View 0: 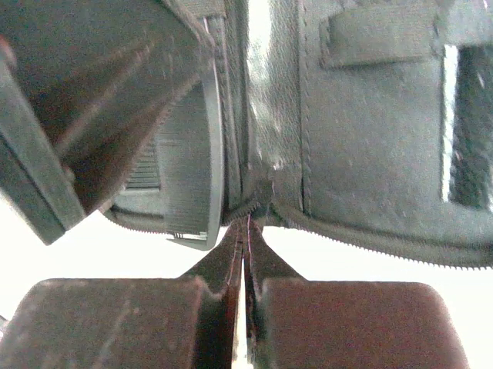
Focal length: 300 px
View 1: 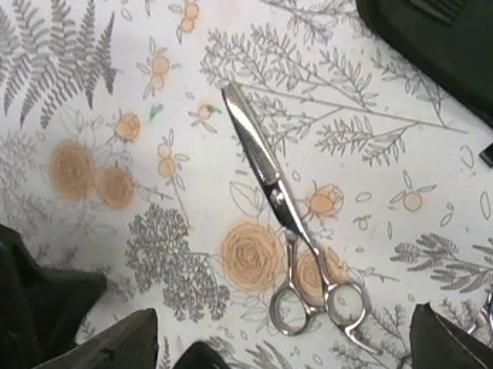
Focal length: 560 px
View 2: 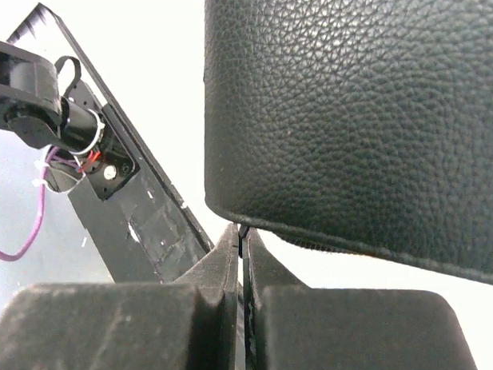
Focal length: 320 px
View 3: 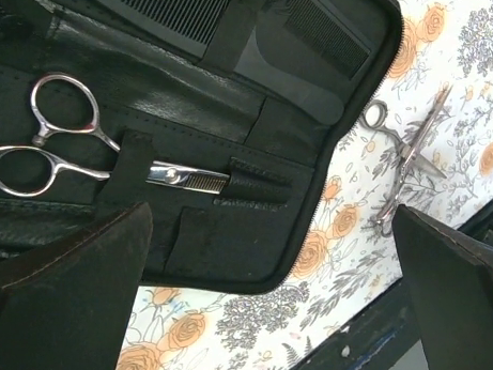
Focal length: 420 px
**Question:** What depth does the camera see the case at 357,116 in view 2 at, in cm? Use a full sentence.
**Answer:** The image puts the case at 357,116 in view 2 at a depth of 8.3 centimeters.

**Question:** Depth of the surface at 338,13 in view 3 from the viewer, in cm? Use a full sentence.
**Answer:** Measured from the camera, the surface at 338,13 in view 3 is 23.4 centimeters away.

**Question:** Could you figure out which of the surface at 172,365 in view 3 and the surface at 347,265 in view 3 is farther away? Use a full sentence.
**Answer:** Depth comparison of the surface at 172,365 in view 3 and the surface at 347,265 in view 3: the farther is the surface at 347,265 in view 3.

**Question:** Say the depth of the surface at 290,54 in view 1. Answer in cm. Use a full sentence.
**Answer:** The camera is separated from the surface at 290,54 in view 1 by 30.7 centimeters.

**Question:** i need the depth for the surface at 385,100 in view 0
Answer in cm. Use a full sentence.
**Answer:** The distance from the camera to the surface at 385,100 in view 0 is 11.2 centimeters.

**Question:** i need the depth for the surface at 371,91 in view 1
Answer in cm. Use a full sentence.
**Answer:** From where the picture was taken, the surface at 371,91 in view 1 is about 28.5 centimeters away.

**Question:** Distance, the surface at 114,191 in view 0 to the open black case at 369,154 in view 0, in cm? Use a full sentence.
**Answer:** Measured in 3D, the distance from the surface at 114,191 in view 0 to the open black case at 369,154 in view 0 is 9.4 centimeters.

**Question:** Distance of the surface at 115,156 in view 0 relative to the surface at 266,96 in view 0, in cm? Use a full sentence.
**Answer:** Going straight from the surface at 266,96 in view 0 to the surface at 115,156 in view 0 covers 7.5 centimeters.

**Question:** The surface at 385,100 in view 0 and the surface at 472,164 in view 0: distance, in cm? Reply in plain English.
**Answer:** Straight-line distance, the surface at 385,100 in view 0 to the surface at 472,164 in view 0: 3.6 centimeters.

